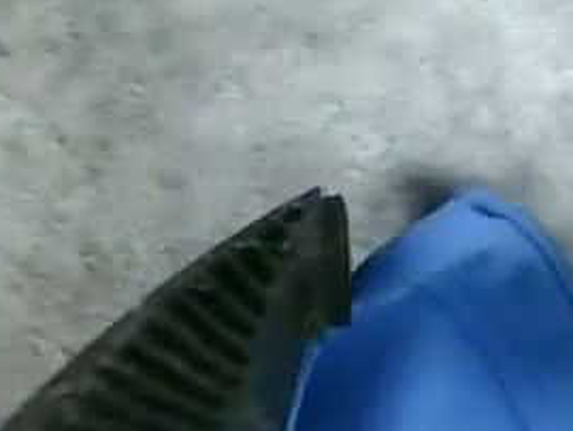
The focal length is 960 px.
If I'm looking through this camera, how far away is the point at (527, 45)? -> Approximately 11.5 cm
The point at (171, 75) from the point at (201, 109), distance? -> Approximately 0.6 cm
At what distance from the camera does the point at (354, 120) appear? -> Approximately 12.7 cm
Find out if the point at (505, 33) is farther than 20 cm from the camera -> No
